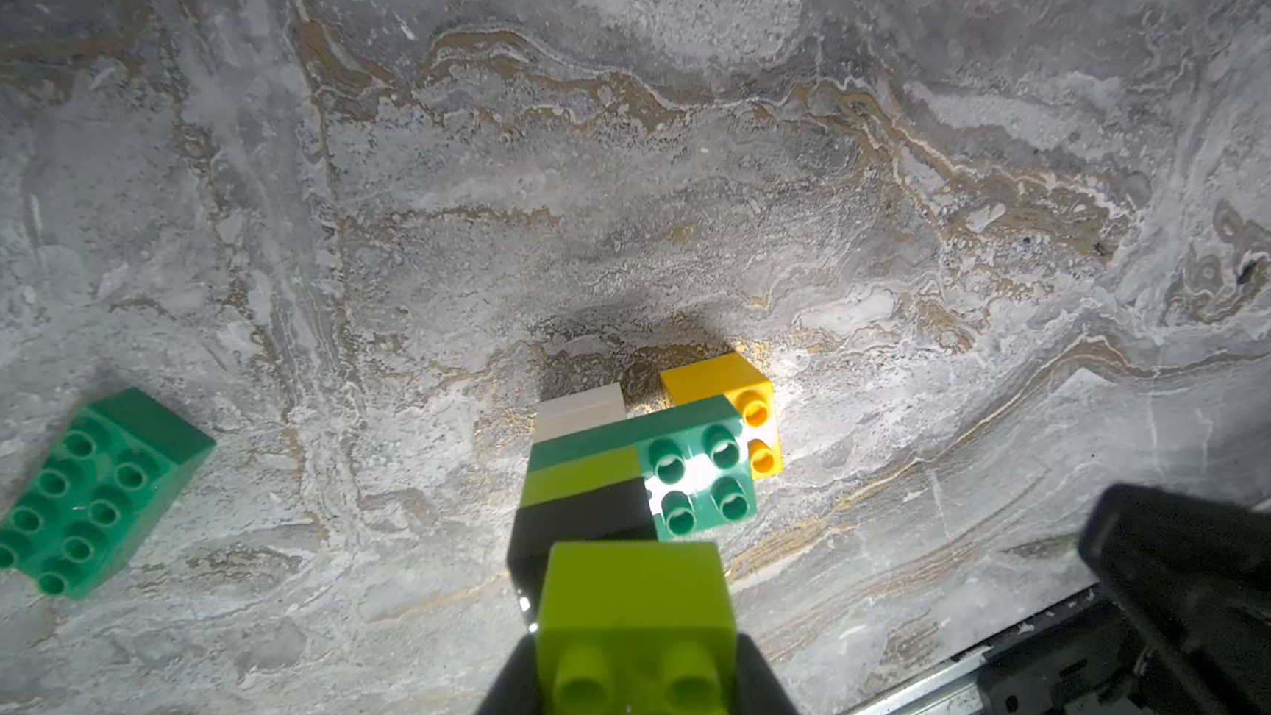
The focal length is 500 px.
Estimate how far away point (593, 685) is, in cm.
7.6
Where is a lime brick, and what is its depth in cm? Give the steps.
Position in the image: (637, 630)
Opposite edges: (537, 667), (733, 664)
Size in the image = √((733 − 537)² + (667 − 664)²) = 196 px
Physical size ≈ 3.1 cm
Distance from the camera = focal length × physical size ÷ size in the image = 500 × 3.1 ÷ 196 = 7.9 cm
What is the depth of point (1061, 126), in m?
0.184
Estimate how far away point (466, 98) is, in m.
0.160
